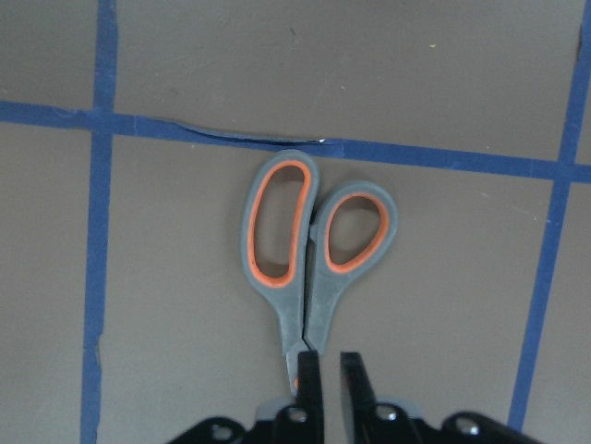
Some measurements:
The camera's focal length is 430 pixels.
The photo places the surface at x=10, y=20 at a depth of 197 millimeters.
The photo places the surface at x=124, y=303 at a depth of 221 millimeters.
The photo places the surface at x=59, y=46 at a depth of 200 millimeters.
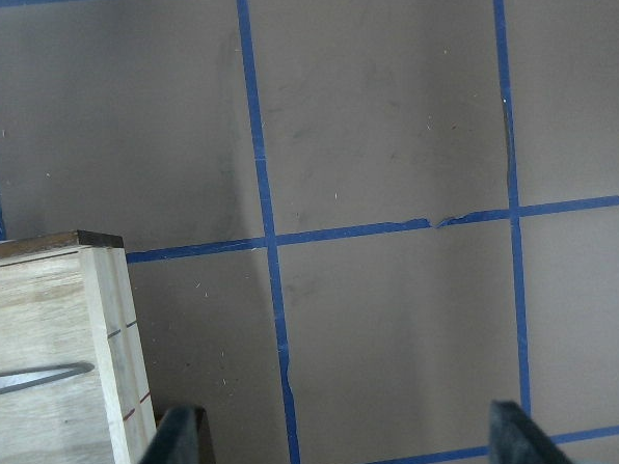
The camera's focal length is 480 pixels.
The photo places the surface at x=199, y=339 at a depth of 459 millimeters.
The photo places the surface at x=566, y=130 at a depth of 470 millimeters.
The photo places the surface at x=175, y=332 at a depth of 456 millimeters.
